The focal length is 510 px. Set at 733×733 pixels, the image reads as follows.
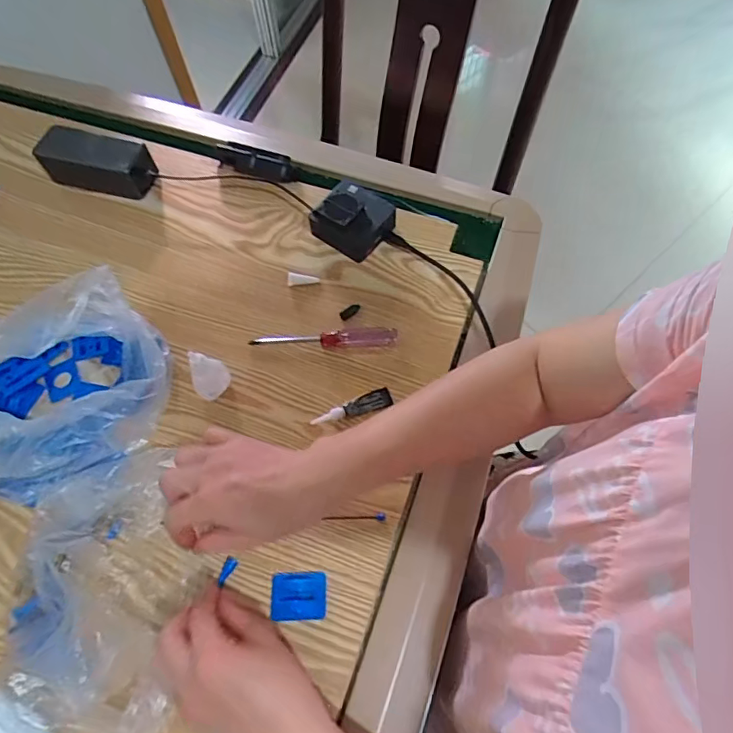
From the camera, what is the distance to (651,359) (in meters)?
0.309

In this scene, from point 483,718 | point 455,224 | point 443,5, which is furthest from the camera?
point 443,5

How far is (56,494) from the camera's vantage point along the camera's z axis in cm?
44.2

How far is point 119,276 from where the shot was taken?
0.571 metres

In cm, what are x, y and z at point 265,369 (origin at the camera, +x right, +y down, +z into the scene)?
(-10.4, 0.2, 52.4)

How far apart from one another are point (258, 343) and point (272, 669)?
29.2 centimetres

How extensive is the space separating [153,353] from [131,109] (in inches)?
16.67

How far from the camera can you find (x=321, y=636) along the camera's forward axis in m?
0.423

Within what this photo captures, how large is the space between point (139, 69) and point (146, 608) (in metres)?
1.287

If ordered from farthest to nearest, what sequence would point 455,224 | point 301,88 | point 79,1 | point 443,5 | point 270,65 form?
1. point 270,65
2. point 301,88
3. point 79,1
4. point 443,5
5. point 455,224

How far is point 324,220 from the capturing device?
555 millimetres

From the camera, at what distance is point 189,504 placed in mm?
367

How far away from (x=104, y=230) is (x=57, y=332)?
0.167 metres

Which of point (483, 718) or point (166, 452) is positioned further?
point (166, 452)

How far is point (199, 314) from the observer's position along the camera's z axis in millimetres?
551

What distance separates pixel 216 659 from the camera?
333 millimetres

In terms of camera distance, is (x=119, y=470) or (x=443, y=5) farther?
(x=443, y=5)

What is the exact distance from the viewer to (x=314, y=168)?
0.646 metres

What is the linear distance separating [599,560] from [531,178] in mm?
1386

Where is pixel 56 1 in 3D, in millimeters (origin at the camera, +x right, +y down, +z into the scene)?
(-677, -800, 1066)

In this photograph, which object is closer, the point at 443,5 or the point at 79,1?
the point at 443,5

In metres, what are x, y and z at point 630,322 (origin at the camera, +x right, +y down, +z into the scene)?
(0.169, -0.029, 0.324)

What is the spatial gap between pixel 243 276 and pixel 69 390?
21.0 cm
